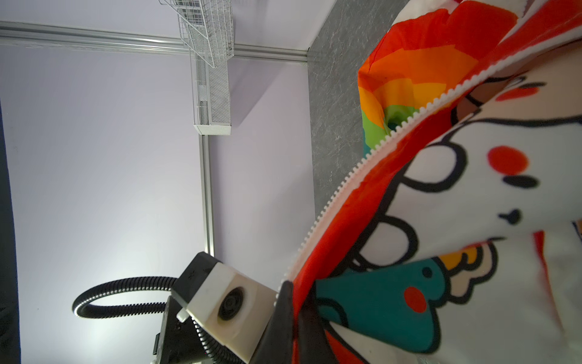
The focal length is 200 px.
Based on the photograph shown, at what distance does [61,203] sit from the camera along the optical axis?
627mm

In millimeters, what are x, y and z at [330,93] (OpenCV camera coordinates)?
(104, -217, 578)

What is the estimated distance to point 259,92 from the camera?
770mm

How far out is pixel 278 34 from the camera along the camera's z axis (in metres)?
0.685

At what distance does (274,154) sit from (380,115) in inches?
20.27

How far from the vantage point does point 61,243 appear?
626 mm

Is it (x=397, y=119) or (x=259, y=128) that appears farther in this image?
(x=259, y=128)

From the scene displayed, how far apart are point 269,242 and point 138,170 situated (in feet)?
1.643

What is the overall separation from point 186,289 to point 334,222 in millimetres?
110

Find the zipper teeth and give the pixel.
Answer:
(346, 180)

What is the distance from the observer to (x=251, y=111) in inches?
30.01

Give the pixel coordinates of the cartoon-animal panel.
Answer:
(472, 195)

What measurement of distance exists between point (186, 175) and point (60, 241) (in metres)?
0.401

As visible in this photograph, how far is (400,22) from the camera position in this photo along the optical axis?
0.255 m

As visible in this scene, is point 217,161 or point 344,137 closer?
point 344,137

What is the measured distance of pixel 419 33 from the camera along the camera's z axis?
241mm

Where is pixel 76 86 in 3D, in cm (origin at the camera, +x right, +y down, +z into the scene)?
(-68.1, -26.1, 63.9)

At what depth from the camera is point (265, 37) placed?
2.290 ft
